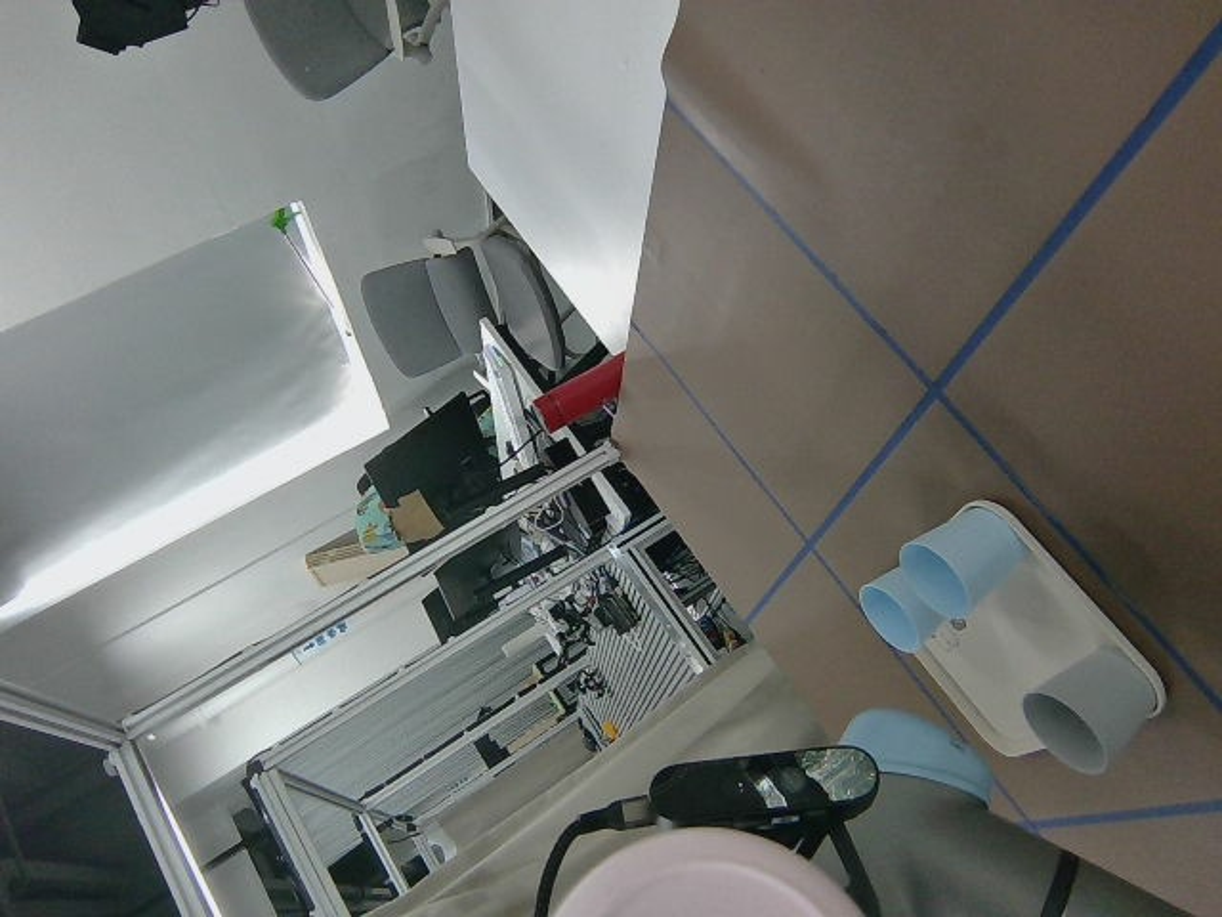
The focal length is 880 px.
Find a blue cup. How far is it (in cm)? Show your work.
Location: (965, 558)
Edges: (921, 594), (1002, 518)
Span in the image = sqrt((1002 - 921)**2 + (594 - 518)**2) = 111 px
Physical span ~ 9.5 cm
Depth = focal length * physical span / span in the image = 880 * 9.5 / 111 = 75.3 cm
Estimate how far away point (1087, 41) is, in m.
0.495
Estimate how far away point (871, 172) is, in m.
0.695
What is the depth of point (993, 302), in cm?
65.3
